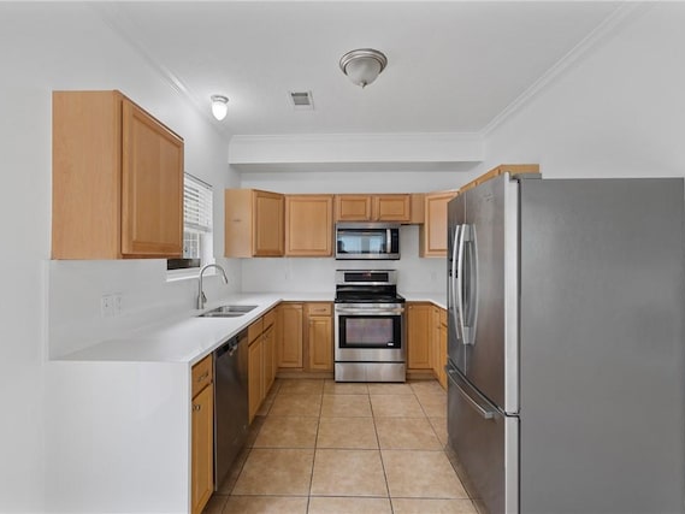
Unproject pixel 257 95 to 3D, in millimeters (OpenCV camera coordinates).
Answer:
(-703, -1321, 3052)

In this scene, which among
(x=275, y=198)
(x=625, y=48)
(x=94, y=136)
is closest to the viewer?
(x=94, y=136)

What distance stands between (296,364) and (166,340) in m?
2.30

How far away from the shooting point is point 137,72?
231 cm

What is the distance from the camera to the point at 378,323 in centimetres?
410

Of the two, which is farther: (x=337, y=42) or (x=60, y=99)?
(x=337, y=42)

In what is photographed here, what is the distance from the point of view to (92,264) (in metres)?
1.89

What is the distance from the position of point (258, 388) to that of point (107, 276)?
4.97 feet

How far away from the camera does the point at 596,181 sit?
66.7 inches

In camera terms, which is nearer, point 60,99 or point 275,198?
point 60,99

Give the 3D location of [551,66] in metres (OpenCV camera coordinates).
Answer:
(1.44, -1.31, 2.61)

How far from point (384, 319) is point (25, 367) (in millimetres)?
3133

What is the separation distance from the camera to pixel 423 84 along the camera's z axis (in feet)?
9.43

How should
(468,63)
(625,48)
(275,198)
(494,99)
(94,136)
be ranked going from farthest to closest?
1. (275,198)
2. (494,99)
3. (468,63)
4. (625,48)
5. (94,136)

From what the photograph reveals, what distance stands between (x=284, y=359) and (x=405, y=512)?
2.36 meters

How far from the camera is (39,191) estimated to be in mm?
1580

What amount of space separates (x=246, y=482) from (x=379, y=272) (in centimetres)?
289

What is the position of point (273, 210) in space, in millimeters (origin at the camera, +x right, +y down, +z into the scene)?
(-799, -544, 4325)

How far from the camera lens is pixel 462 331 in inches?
85.5

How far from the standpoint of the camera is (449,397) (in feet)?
8.57

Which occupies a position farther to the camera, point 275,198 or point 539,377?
point 275,198

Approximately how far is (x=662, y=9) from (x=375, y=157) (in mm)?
2592

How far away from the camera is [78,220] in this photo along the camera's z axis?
5.36 ft
